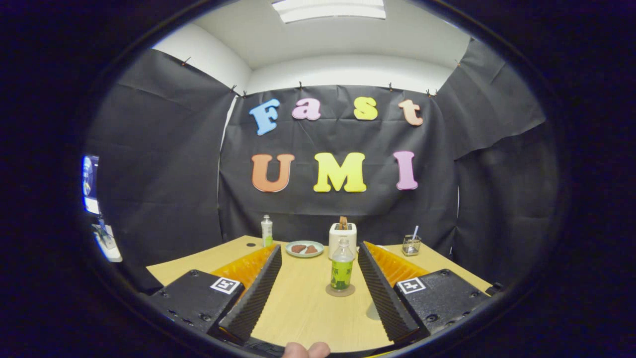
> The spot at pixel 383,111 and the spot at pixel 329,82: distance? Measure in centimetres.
56
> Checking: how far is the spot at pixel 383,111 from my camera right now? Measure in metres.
1.05
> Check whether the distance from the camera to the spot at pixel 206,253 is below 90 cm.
Yes
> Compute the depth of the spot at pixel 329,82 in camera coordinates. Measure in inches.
45
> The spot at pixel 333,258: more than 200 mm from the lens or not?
Yes
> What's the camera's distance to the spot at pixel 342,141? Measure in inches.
41
